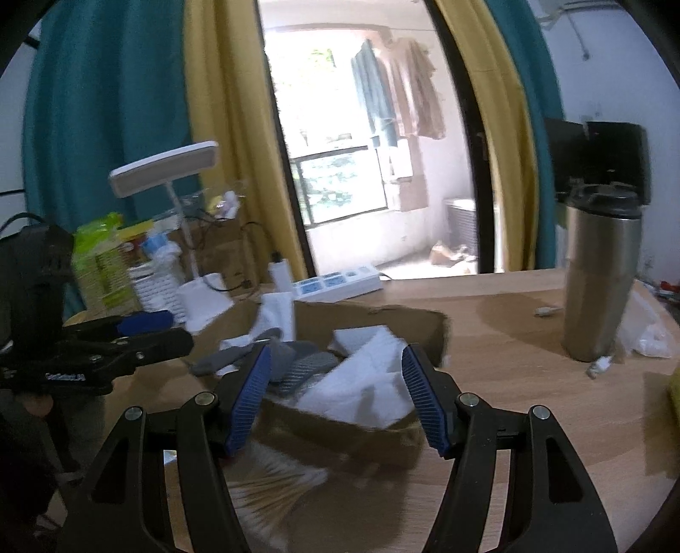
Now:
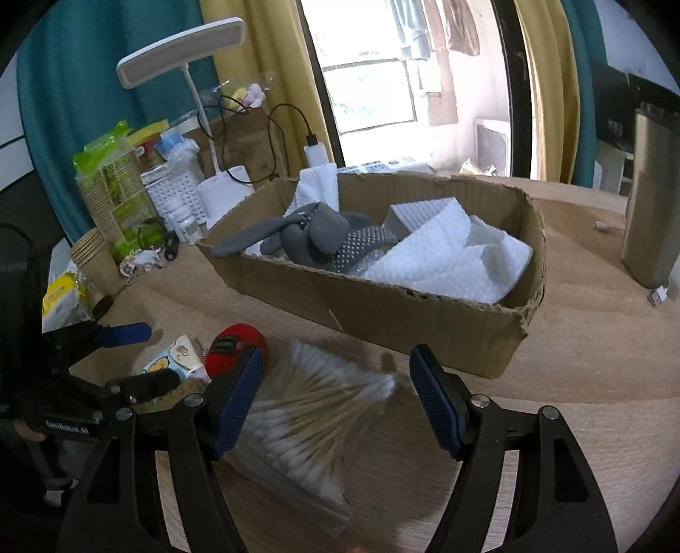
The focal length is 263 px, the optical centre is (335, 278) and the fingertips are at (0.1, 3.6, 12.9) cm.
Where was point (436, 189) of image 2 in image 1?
[370, 317]
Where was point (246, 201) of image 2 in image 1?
[218, 318]
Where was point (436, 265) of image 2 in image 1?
[359, 388]
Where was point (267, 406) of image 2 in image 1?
[232, 485]
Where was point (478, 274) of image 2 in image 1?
[390, 396]
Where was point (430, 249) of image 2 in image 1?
[357, 374]
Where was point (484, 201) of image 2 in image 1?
[412, 324]
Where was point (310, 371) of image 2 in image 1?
[263, 464]
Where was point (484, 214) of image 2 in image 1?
[412, 335]
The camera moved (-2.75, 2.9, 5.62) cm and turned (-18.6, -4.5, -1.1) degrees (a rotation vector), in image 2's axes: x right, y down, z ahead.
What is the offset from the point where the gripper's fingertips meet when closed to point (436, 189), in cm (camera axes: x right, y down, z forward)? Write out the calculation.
In image 1: (370, 317)
Lens distortion: too large to triangulate
Estimated depth ≈ 19.6 cm
Right of the camera ≈ 8.3 cm
Down from the camera ≈ -7.3 cm
Offset = (right, down, depth) - fingertips = (8.3, -7.3, 19.6) - (0.1, 3.6, 12.9) = (8.2, -10.9, 6.7) cm
Would closing now pinch that exact spot? no
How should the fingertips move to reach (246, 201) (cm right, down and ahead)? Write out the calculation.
In image 1: (218, 318)
Lens distortion: too large to triangulate
Estimated depth ≈ 26.2 cm
Right of the camera ≈ -9.6 cm
Down from the camera ≈ -8.2 cm
Offset = (right, down, depth) - fingertips = (-9.6, -8.2, 26.2) - (0.1, 3.6, 12.9) = (-9.7, -11.8, 13.3) cm
Would closing now pinch that exact spot? no
